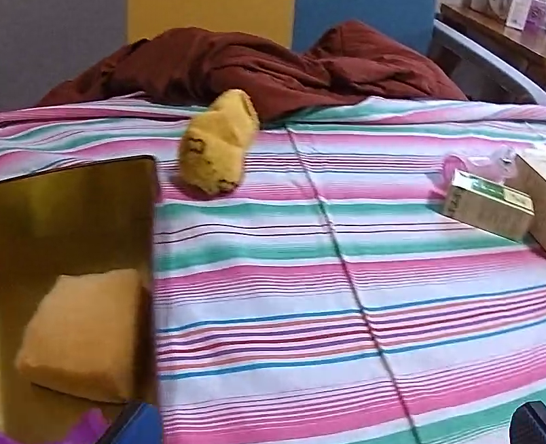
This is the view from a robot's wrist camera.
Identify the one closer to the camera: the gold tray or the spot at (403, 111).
The gold tray
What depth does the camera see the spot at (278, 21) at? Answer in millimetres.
888 millimetres
